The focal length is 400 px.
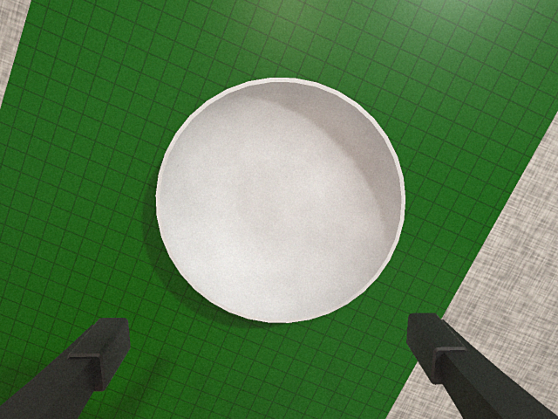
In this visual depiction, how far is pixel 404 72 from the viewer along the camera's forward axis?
33.0 cm

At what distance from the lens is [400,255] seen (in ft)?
1.188

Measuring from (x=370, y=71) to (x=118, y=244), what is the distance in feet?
0.872

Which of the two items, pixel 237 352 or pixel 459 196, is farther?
pixel 237 352

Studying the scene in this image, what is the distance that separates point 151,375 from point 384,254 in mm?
251

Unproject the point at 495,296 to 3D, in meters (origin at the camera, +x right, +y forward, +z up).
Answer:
(0.201, 0.371, -0.080)

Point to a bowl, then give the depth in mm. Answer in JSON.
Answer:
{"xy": [280, 200], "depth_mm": 348}

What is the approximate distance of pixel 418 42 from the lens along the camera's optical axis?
12.82 inches

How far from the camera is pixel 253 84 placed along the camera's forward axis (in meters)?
0.288

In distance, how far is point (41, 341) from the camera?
0.380m

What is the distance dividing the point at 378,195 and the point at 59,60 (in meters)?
0.284

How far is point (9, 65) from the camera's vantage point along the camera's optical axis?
0.331m

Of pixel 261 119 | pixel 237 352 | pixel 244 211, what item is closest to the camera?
pixel 261 119

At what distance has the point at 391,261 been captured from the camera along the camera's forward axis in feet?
1.192

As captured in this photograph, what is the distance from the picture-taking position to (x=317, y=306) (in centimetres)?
33.0

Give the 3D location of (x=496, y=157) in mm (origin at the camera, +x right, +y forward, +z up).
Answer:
(187, 344, 45)

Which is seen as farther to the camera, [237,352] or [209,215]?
[237,352]

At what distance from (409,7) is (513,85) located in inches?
4.29
